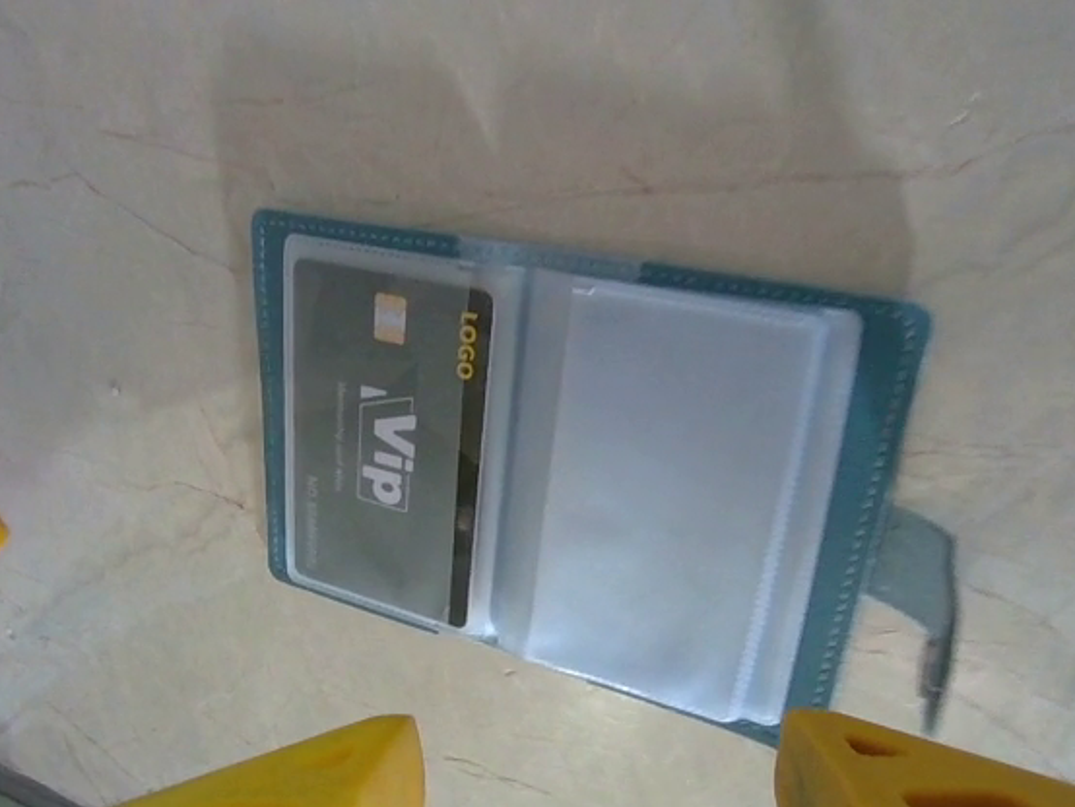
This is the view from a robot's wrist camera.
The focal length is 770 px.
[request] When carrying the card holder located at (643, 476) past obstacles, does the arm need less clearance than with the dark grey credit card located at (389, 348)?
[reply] No
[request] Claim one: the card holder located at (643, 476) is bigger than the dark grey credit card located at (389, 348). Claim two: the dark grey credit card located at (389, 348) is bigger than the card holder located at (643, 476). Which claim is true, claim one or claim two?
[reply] Claim one
